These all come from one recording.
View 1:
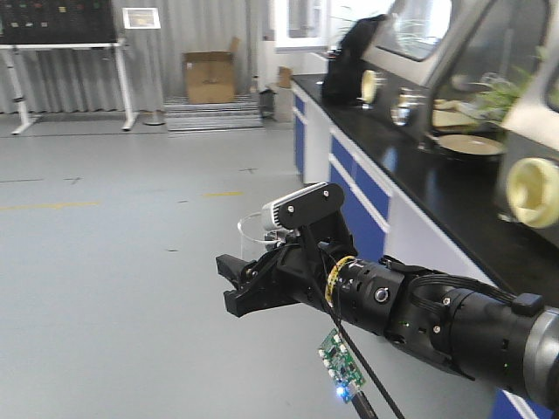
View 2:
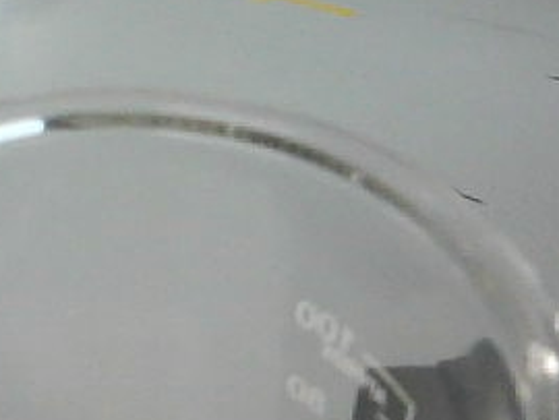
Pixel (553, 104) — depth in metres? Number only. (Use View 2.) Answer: 2.421
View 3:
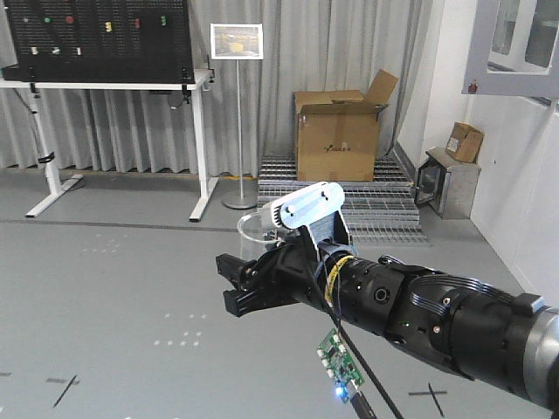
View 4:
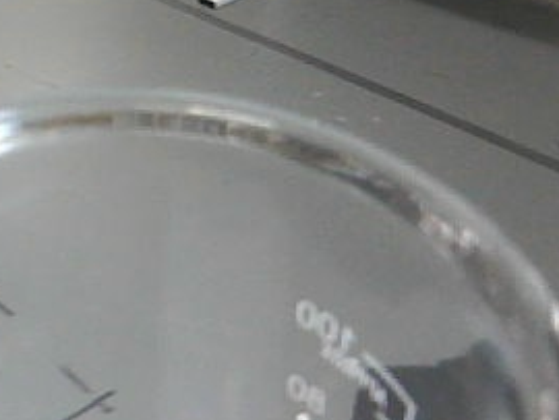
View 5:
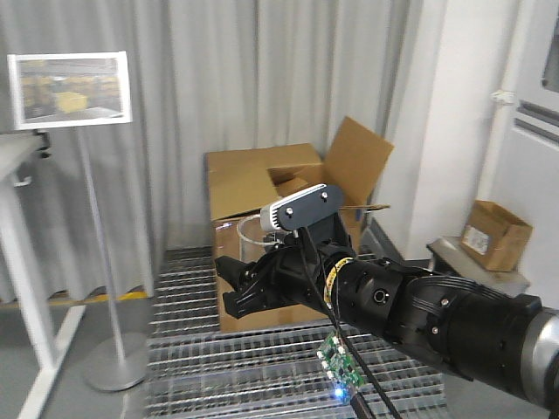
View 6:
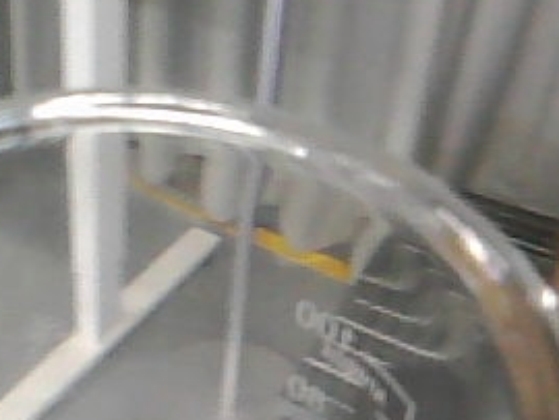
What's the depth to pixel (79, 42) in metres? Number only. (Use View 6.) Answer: 1.297
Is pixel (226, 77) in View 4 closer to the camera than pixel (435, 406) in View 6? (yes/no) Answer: no
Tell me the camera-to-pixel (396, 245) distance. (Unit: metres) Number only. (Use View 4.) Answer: 0.099
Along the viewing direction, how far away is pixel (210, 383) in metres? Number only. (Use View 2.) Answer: 0.116
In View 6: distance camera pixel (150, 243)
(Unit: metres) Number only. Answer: 1.687
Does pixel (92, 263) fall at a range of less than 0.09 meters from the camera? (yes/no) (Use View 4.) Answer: no
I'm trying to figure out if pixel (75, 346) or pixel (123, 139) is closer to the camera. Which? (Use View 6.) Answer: pixel (123, 139)
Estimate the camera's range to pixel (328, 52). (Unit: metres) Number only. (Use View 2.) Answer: 2.546
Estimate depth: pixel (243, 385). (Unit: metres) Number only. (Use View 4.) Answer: 0.106
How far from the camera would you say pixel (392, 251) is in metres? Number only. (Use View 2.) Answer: 0.108
